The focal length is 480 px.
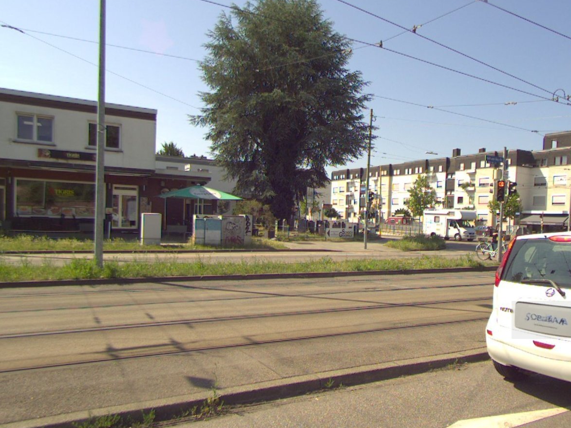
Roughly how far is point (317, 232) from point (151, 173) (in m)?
11.1

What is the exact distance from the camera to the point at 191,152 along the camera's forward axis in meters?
59.3

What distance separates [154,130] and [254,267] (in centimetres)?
1816

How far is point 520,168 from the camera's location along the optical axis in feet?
236

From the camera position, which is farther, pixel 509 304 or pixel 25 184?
pixel 25 184

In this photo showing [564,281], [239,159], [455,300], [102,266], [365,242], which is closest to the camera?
[564,281]

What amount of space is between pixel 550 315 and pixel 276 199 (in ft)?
115

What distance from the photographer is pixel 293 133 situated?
39.8 meters

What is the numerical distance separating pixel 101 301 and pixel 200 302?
159cm

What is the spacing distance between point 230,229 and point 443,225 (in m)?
28.5

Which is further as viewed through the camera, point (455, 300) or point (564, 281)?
point (455, 300)

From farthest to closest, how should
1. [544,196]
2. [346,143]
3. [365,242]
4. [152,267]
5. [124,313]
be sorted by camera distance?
[544,196] → [346,143] → [365,242] → [152,267] → [124,313]

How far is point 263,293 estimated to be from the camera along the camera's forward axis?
9127mm

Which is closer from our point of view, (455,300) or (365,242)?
(455,300)

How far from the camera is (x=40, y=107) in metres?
25.1

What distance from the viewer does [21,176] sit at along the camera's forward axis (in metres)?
30.7

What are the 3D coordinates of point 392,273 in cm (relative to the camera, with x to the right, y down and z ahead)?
(293, 158, 1296)

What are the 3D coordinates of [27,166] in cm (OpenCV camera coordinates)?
(-1383, -244, 2655)

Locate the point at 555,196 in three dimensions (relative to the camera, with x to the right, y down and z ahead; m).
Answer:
(39.22, -2.39, 68.00)

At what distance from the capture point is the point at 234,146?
37.3 m

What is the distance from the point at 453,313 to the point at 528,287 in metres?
3.90

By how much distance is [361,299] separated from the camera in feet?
28.6

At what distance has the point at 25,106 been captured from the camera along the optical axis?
81.2ft
